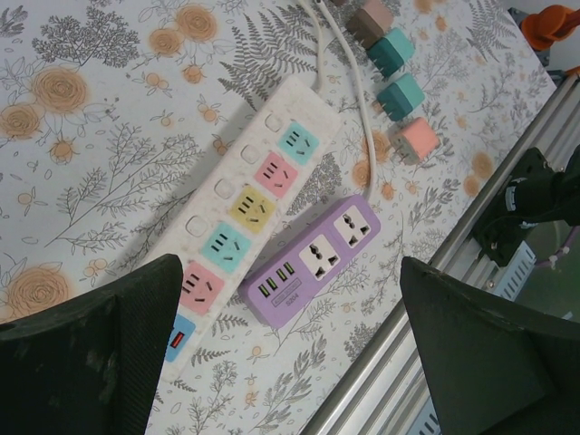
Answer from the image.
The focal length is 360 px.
[request] If the image were rotated 90 degrees counterclockwise, would the teal plug near [393, 49] be above or below the white power strip near [222, 228]?
[reply] above
[request] Which is safer from a crop that removes the bottom part of the photo, the purple power strip near [286, 283] or the teal plug near [393, 49]?
[reply] the teal plug
[request] From the camera's view, which side of the white power strip near [222, 228] should you push, right or left, to slide it toward the teal plug near [393, 49]?
[reply] left
[request] If you slide a card upward over the picture from the bottom, which of the teal plug near [393, 49] or the white power strip near [222, 228] disappears later?
[reply] the teal plug
